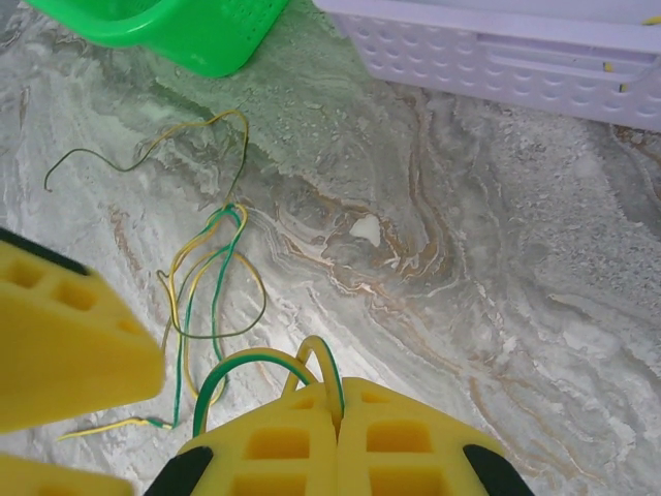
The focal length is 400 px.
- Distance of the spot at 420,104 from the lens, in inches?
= 10.3
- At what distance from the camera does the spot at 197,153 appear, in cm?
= 32.0
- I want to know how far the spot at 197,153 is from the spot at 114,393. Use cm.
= 24.7
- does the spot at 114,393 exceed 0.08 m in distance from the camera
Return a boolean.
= true
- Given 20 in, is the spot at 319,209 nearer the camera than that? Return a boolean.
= true
